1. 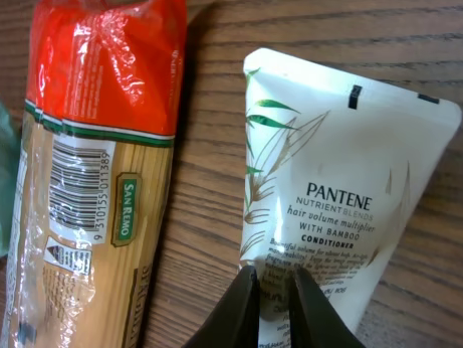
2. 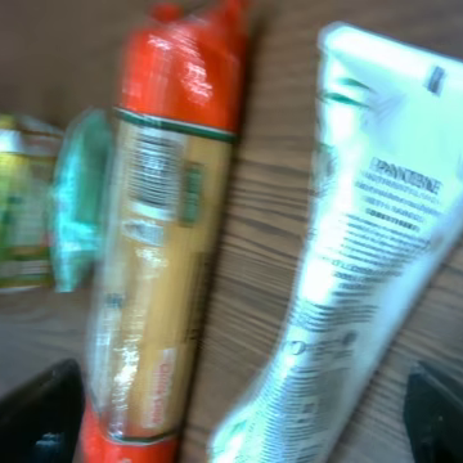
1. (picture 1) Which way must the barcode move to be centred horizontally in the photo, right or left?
Right
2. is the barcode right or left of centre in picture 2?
Left
